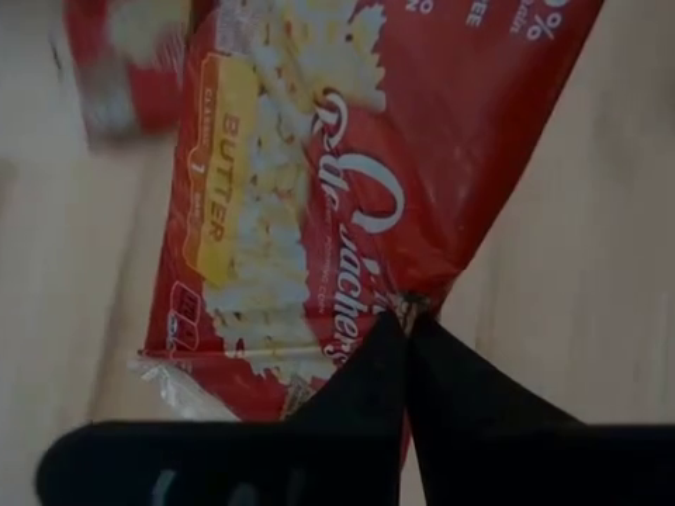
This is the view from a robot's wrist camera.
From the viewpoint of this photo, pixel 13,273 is 23.6 cm away.
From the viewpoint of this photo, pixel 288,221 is 11.4 cm away.
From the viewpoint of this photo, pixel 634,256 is 21.3 cm away.
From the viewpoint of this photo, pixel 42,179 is 24.0 cm away.
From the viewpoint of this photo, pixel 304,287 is 11.4 cm away.
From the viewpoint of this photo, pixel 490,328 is 21.5 cm away.
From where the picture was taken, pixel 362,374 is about 7.2 cm away.
